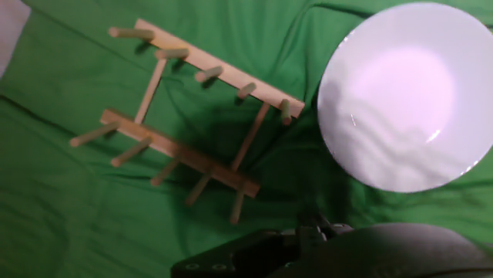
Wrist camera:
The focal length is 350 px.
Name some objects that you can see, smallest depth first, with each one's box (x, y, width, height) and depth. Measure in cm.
1. wooden dish rack: [70, 19, 234, 205], 40.1 cm
2. white plate: [317, 3, 176, 189], 40.9 cm

